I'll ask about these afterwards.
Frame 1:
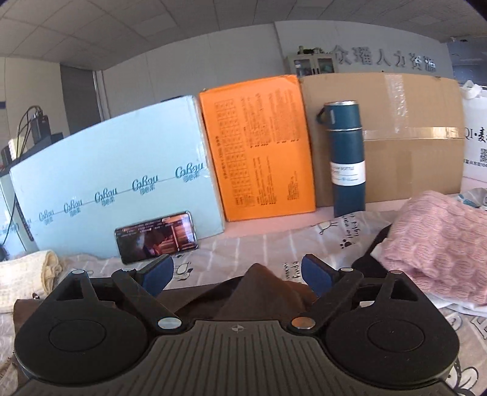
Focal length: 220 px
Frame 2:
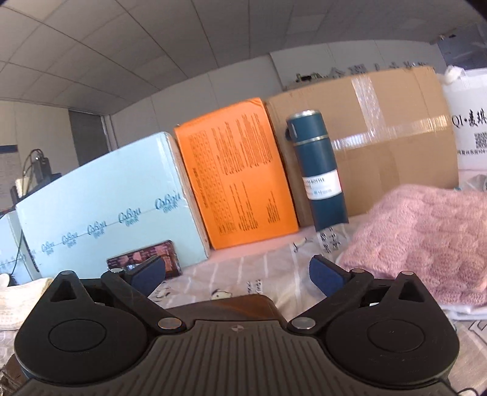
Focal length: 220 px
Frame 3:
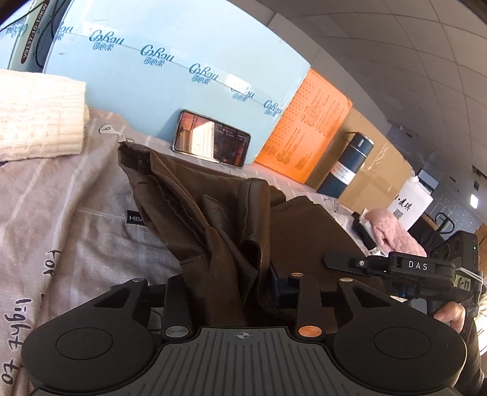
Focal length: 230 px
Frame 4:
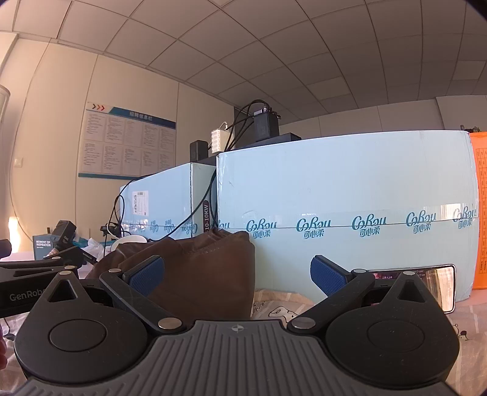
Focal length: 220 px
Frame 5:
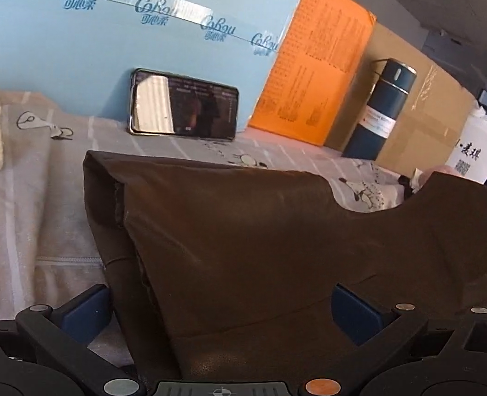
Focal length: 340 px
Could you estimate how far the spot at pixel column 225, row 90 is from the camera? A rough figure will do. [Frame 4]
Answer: 3.0 meters
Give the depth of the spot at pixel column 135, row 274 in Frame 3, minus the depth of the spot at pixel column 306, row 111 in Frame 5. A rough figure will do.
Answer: -0.5 meters
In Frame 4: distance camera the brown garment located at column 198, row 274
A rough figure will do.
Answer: 0.3 meters
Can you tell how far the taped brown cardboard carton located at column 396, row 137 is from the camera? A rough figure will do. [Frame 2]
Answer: 0.4 meters
